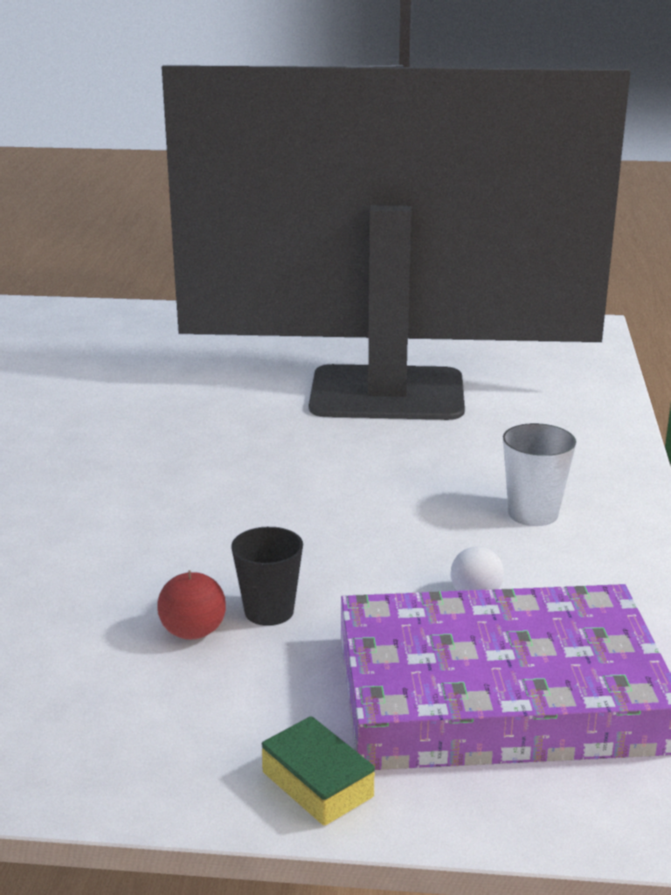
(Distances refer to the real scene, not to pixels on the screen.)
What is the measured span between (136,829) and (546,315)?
38.28 inches

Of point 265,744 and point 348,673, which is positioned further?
point 348,673

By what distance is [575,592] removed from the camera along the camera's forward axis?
124.0cm

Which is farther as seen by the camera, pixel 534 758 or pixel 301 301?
pixel 301 301

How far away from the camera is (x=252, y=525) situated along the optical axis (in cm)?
146.1

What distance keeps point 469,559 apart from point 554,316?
54.5cm

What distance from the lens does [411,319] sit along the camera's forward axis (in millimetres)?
1735

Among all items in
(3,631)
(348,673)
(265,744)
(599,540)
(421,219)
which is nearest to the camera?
(265,744)

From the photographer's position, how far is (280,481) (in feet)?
5.115

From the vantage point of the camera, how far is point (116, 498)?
1520 millimetres

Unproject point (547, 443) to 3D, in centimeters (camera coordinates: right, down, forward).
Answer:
(25.3, -0.5, 147.9)

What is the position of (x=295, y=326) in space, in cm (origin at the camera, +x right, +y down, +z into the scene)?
(-5.6, -17.1, 174.9)

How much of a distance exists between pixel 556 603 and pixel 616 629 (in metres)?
0.067

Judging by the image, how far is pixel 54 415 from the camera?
5.676 feet

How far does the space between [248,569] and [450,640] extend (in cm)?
21.8

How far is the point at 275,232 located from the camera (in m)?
1.688

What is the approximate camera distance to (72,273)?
4127mm
